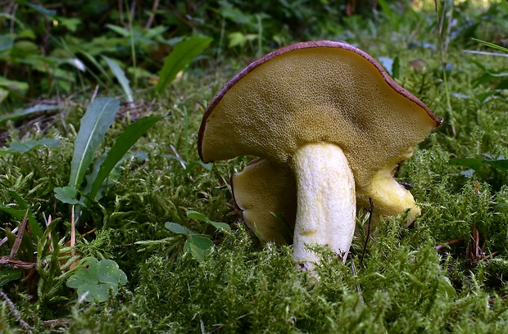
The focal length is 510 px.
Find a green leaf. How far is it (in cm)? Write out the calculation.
Location: (91, 136)
Edge pixels: (70, 186), (107, 97)
Apparent size = sqrt((107 - 70)**2 + (186 - 97)**2) = 96 px
Actual size ~ 4.8 cm
Distance from the camera = focal length * actual size / apparent size = 510 * 4.8 / 96 = 25.5 cm
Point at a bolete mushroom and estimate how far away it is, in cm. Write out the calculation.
Location: (315, 142)
Edge pixels: (198, 147), (441, 121)
Apparent size = sqrt((441 - 198)**2 + (147 - 121)**2) = 244 px
Actual size ~ 9.7 cm
Distance from the camera = focal length * actual size / apparent size = 510 * 9.7 / 244 = 20.3 cm
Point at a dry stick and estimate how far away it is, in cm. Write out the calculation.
Location: (368, 231)
Edge pixels: (360, 266), (371, 198)
Apparent size = sqrt((371 - 360)**2 + (266 - 198)**2) = 69 px
Actual size ~ 2.6 cm
Distance from the camera = focal length * actual size / apparent size = 510 * 2.6 / 69 = 19.2 cm
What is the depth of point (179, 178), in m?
0.258
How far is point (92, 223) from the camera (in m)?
0.233
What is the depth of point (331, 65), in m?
0.185
